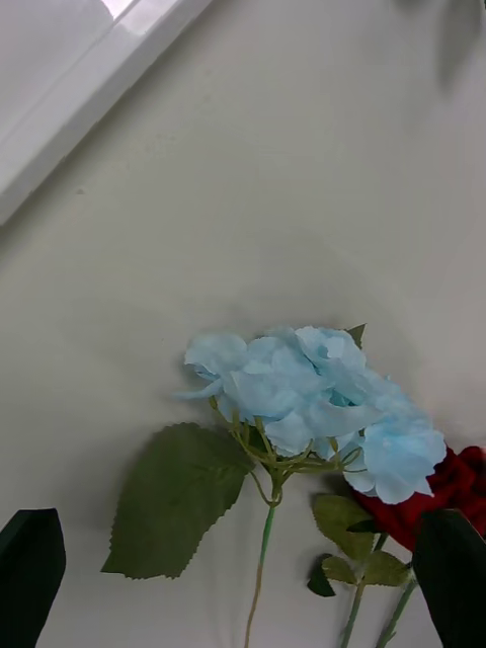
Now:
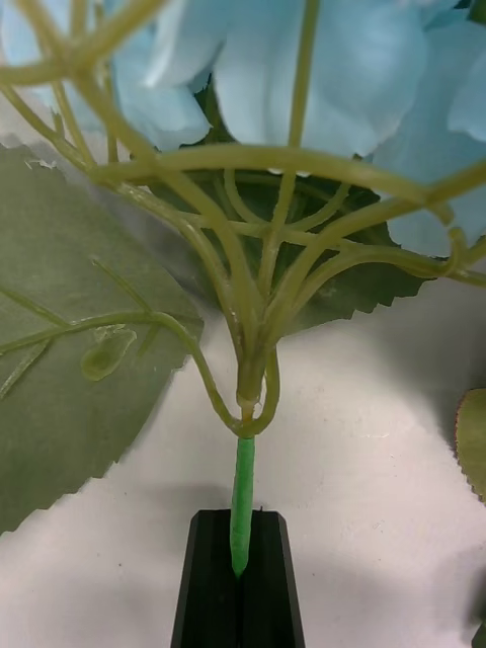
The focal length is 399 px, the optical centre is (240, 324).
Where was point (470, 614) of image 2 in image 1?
[308, 574]
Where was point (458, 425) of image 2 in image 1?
[316, 503]
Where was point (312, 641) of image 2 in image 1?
[248, 583]
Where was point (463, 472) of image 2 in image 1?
[315, 519]
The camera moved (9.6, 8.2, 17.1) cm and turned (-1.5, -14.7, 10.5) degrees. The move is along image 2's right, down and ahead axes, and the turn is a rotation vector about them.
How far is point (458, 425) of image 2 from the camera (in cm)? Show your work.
Same point in image 1: (316, 503)
Lens distortion: small
With the camera's turn undone = (316, 503) rotated by (1.5, 14.7, -10.5) degrees = (463, 479)
Disparity in y = 479 - 425 = 54 px
Pixels from centre = 479 - 324 = 155 px
Depth = (focal length * move down - pixels from centre * move ahead) / disparity = (399 * 8.2 - 155 * 17.1) / 54 = (3271.8 - 2650.5) / 54 = 621.3 / 54 = 11.5 cm
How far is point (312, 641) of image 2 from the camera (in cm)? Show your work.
Same point in image 1: (248, 583)
Lens distortion: too large to triangulate
Depth ≈ 12.3 cm
